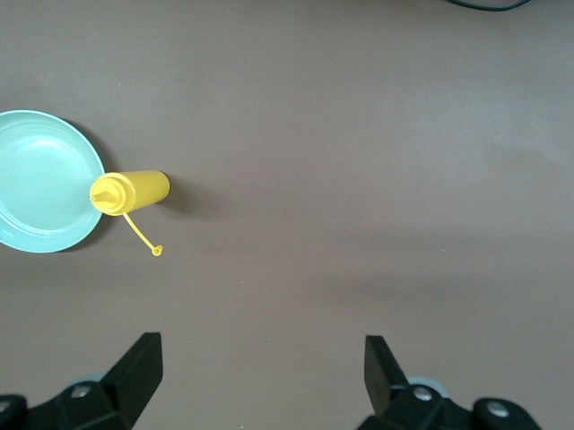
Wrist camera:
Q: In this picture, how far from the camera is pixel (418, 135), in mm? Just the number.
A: 519
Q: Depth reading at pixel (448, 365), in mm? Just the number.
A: 590
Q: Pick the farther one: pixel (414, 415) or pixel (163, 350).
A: pixel (163, 350)
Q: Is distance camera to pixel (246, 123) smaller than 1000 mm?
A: Yes
